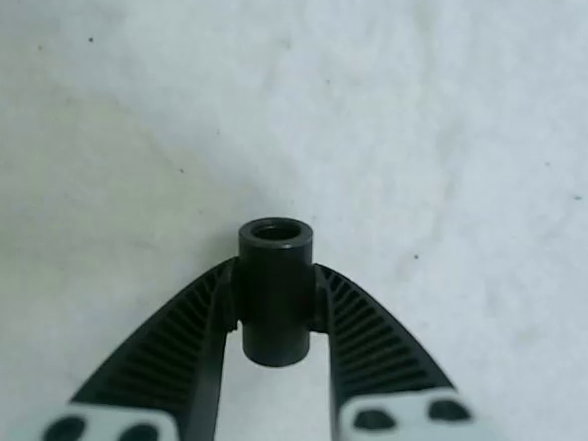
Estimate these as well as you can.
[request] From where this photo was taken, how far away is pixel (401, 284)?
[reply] approx. 138 millimeters
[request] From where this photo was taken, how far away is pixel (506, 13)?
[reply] approx. 121 millimeters
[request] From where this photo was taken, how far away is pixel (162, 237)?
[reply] approx. 130 millimeters
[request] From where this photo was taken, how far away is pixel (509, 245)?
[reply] approx. 137 millimeters
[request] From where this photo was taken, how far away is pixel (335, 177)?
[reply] approx. 129 millimeters
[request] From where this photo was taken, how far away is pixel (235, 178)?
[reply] approx. 128 millimeters
